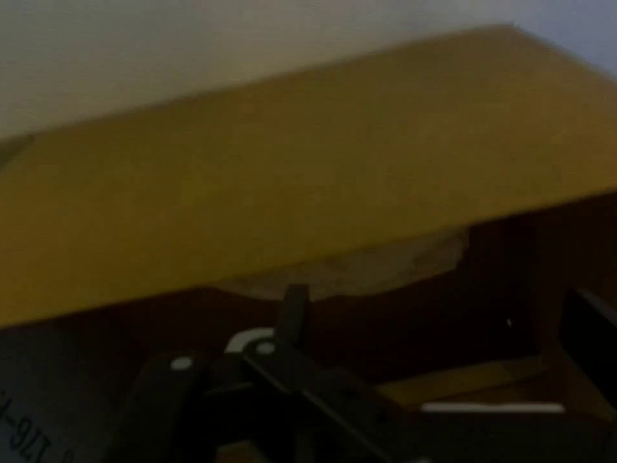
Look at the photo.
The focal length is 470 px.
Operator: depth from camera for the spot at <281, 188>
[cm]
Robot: Depth: 23.6cm.
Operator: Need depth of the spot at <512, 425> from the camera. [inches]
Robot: I'd estimate 3.5in.
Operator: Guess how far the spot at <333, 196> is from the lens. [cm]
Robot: 21.7cm from the camera.
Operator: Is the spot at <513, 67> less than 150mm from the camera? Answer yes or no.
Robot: No.
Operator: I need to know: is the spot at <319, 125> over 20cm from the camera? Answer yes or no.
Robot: Yes.
